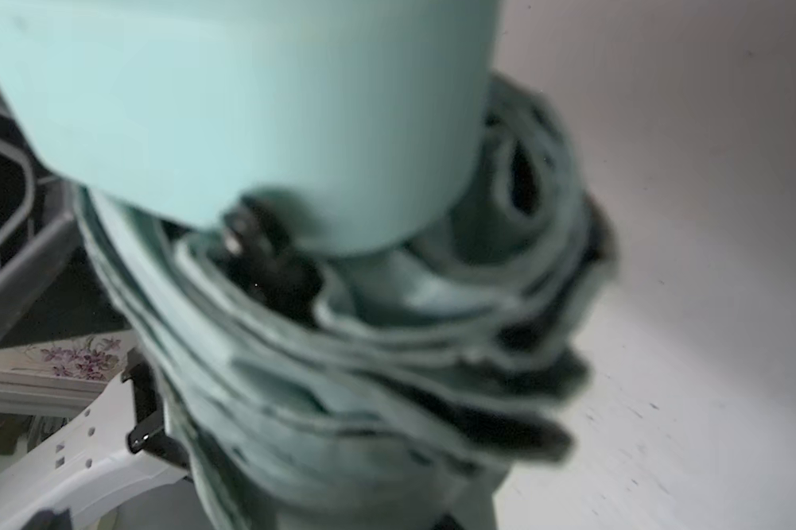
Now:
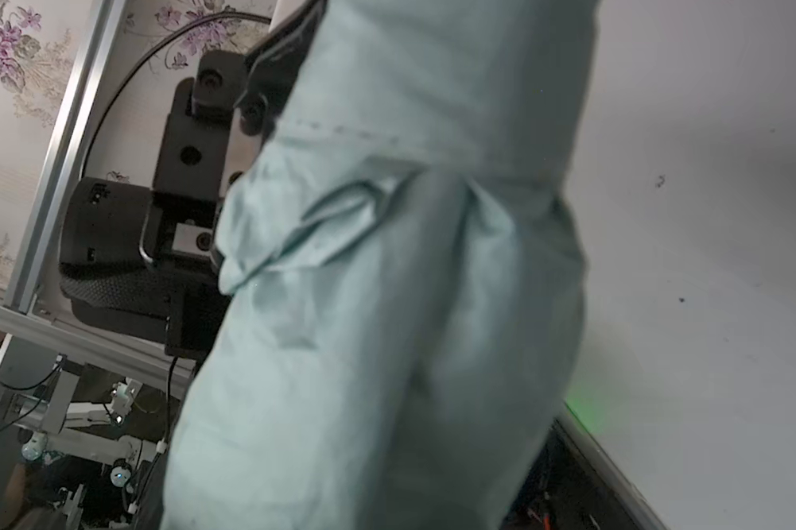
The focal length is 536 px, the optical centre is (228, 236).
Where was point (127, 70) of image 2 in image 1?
out of view
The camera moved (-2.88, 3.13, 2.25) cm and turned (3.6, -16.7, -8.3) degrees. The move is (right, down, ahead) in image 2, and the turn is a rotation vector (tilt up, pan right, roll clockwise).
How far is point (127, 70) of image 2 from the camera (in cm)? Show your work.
Match in image 1: out of view, so can't triangulate
Depth ≈ 55.3 cm
